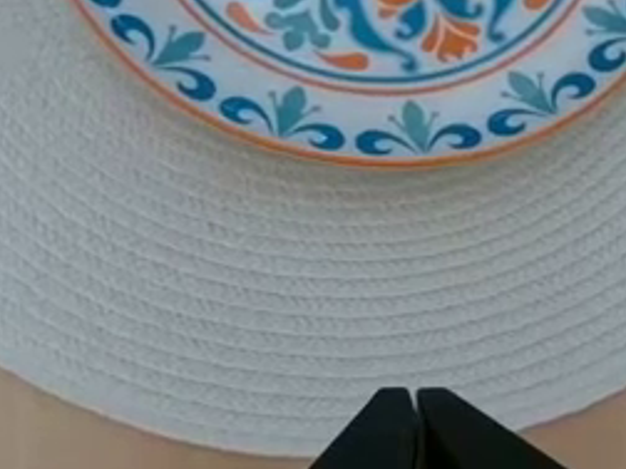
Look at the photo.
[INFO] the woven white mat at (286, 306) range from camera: 23 centimetres
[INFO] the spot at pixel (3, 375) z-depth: 22 centimetres
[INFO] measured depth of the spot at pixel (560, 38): 24 centimetres
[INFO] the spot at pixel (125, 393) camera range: 22 centimetres
